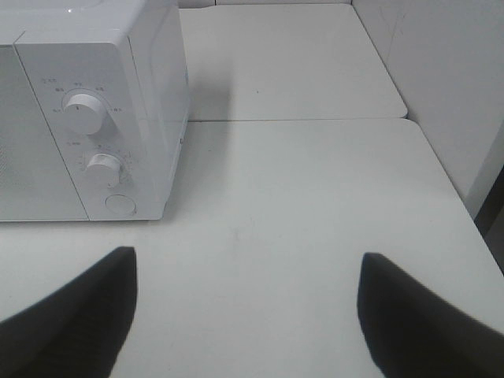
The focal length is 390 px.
- the round ribbed knobs at (85, 113) camera depth: 37.1 cm
- sideways offset of the round ribbed knobs at (85, 113) from fingertips: left: 15.1 cm
